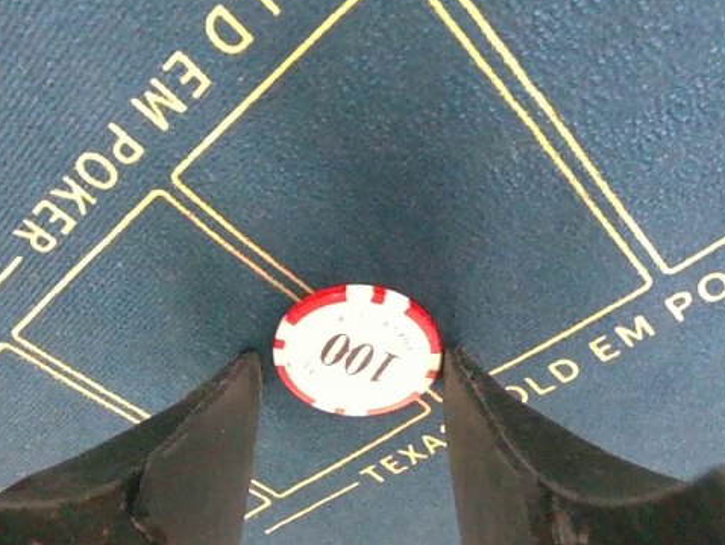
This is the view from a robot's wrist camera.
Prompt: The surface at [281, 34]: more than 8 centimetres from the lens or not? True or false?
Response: true

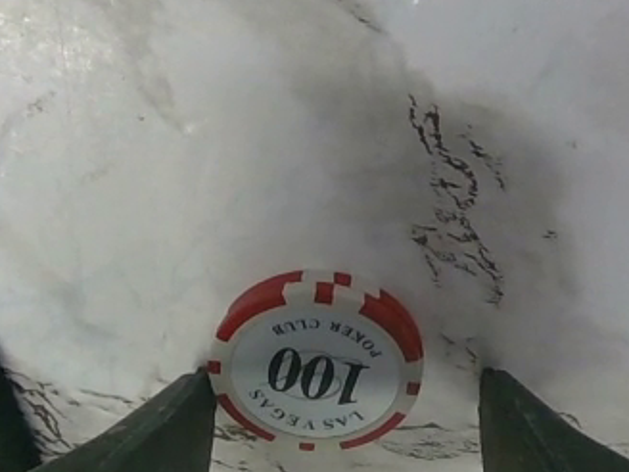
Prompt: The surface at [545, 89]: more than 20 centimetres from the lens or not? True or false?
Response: false

